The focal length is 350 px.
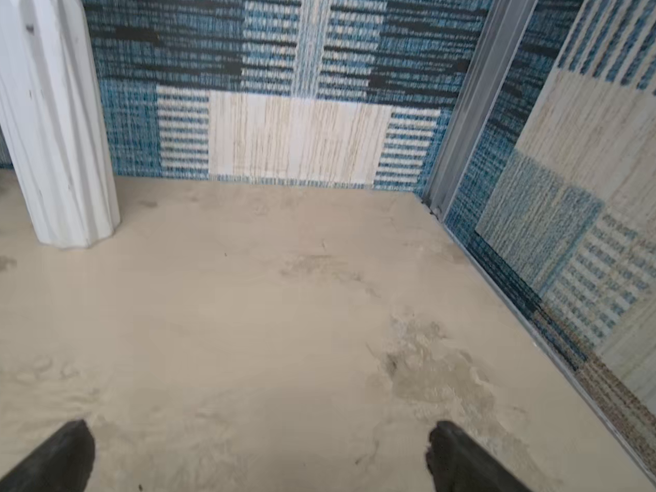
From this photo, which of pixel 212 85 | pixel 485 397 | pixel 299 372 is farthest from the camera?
pixel 212 85

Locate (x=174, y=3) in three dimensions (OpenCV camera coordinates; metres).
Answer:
(-0.183, -0.270, 0.387)

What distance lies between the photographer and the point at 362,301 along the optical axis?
344 mm

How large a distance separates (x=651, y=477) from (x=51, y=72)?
19.54 inches

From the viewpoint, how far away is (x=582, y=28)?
400 mm

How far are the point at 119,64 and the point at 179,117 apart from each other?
0.306 feet

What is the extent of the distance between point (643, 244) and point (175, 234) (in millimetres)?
419

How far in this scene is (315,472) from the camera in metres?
0.212

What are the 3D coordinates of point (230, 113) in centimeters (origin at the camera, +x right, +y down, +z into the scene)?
(-13.7, -17.2, 46.6)

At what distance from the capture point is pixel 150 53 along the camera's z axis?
1.331ft

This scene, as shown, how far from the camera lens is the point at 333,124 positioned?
0.509 m

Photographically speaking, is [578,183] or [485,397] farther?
[578,183]

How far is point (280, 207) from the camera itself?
1.472 feet

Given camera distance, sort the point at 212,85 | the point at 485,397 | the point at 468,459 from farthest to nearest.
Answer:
the point at 212,85
the point at 485,397
the point at 468,459

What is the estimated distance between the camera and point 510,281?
0.472 meters

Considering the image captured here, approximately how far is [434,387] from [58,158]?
13.80 inches

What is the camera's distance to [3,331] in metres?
0.221

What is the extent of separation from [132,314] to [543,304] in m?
0.421

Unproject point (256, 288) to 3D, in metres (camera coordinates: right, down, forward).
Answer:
(-0.069, 0.038, 0.322)

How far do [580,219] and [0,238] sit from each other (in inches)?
22.55

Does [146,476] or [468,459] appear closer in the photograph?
[468,459]

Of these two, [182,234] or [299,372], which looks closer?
[299,372]

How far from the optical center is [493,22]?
18.84 inches
